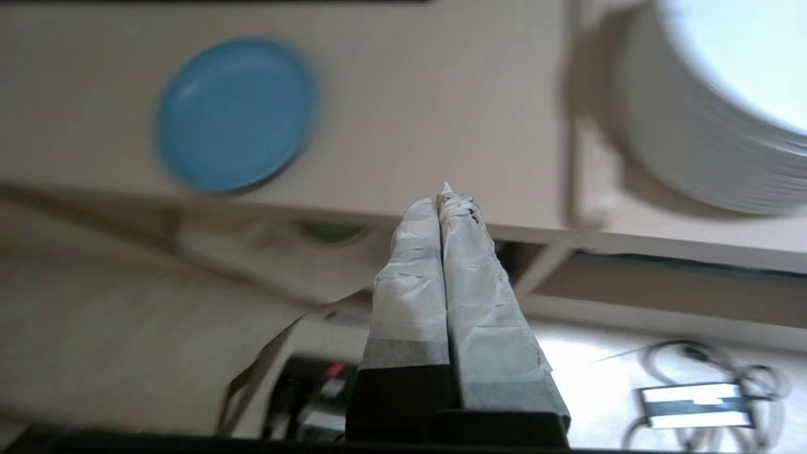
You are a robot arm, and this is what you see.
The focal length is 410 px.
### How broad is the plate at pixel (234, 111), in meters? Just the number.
0.197

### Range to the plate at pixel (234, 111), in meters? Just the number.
0.469

